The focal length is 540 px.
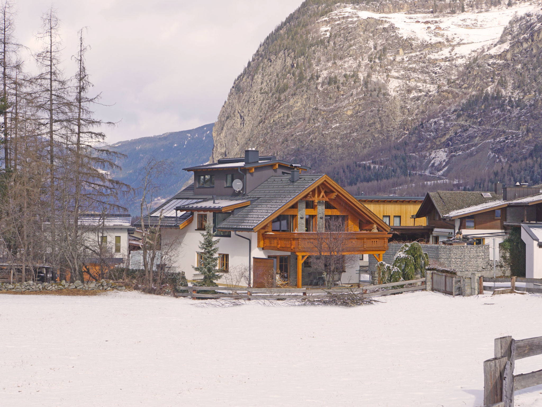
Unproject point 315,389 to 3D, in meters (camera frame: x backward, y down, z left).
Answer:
(-12.01, 4.16, -0.99)

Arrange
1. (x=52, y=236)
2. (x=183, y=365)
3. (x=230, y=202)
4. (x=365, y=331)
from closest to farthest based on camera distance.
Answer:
(x=183, y=365), (x=365, y=331), (x=52, y=236), (x=230, y=202)

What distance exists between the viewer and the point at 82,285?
28594 mm

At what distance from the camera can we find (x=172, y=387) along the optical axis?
1229cm

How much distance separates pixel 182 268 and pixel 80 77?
15114 mm

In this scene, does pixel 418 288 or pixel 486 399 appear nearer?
pixel 486 399

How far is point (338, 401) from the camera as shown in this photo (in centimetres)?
1100

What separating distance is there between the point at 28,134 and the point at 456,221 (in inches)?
1440

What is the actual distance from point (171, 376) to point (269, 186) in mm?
27008

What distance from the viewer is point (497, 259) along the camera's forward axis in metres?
44.6

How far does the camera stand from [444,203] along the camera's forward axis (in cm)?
5466

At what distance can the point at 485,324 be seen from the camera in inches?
772

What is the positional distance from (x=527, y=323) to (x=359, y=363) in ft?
26.4

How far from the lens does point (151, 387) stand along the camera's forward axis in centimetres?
1221

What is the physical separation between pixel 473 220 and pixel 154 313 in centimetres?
3467

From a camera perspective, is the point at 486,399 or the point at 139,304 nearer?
the point at 486,399

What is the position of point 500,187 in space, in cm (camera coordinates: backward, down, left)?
(-6175, -178, -2640)

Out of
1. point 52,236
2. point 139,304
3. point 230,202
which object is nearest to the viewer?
point 139,304

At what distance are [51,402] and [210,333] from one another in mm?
8744

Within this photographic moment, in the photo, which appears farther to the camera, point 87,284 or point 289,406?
point 87,284

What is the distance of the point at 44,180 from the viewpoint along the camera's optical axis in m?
30.8

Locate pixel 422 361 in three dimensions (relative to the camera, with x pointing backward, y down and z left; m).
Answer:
(-14.55, 4.27, -4.12)

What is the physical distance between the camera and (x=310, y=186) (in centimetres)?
3612
